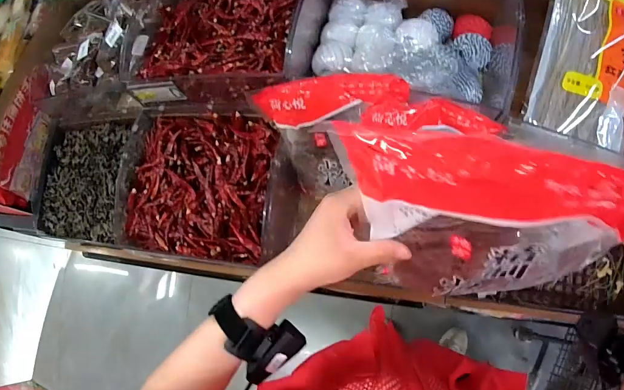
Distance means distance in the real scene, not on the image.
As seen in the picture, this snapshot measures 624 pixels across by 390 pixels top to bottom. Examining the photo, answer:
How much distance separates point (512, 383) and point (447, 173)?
389 millimetres

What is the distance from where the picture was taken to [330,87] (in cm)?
47.7

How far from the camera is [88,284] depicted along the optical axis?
5.283 feet

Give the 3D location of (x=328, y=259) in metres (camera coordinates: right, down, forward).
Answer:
(0.013, 0.053, 0.307)

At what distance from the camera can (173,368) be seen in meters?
0.289

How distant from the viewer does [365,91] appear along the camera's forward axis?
481 millimetres

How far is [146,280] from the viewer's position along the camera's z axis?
1492 millimetres

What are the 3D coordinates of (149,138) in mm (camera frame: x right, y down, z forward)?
(-323, -125, 692)

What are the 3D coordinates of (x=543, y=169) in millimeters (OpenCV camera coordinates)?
(111, -18, 159)

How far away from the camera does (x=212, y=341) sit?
11.81 inches

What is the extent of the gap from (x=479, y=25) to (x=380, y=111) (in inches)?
11.04

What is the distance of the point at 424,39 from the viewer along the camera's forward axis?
1.772ft

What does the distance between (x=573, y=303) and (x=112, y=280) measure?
1757 mm

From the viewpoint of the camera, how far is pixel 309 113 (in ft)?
1.676

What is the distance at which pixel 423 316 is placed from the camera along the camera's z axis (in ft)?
4.245
